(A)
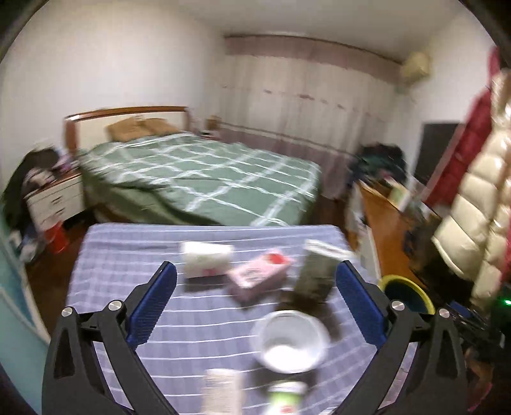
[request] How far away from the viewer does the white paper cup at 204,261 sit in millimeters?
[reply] 320 mm
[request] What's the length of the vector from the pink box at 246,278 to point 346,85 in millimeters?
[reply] 3152 mm
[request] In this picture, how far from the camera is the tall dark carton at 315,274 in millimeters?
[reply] 296 mm
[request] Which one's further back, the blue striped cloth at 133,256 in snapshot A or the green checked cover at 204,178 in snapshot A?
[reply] the green checked cover
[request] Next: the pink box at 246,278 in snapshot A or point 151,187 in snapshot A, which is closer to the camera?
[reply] the pink box at 246,278 in snapshot A
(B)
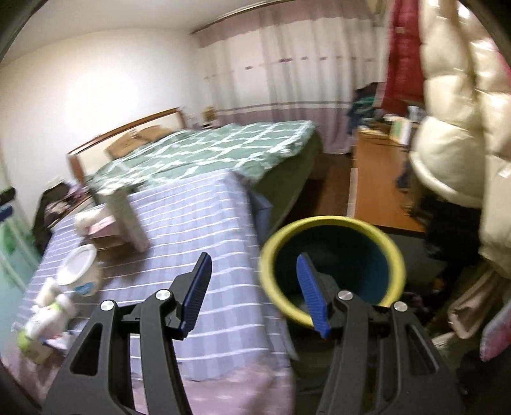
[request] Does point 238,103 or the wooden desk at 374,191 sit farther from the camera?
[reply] point 238,103
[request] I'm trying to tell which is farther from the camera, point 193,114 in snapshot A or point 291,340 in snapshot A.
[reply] point 193,114 in snapshot A
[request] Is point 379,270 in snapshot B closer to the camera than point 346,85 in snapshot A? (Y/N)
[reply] Y
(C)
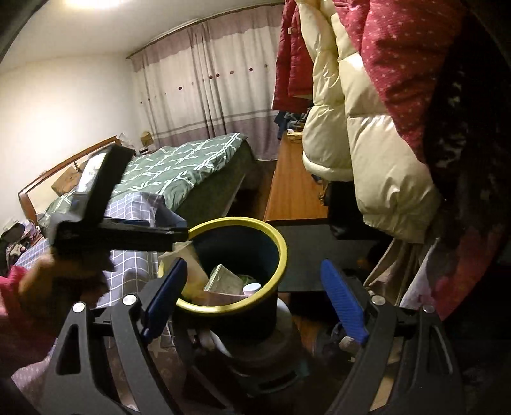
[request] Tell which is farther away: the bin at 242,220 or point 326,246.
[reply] point 326,246
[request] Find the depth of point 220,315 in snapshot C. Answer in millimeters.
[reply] 239 mm
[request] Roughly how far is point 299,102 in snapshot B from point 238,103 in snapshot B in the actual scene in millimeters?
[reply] 1033 mm
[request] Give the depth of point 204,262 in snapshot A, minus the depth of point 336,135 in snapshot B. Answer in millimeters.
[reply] -2206 mm
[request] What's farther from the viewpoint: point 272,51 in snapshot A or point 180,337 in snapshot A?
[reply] point 272,51 in snapshot A
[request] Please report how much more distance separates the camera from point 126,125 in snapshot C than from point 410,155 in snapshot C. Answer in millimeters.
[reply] 2565 mm
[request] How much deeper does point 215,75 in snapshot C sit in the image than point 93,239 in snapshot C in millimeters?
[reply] 2312 mm
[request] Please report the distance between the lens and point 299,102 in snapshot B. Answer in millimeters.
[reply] 2543 mm
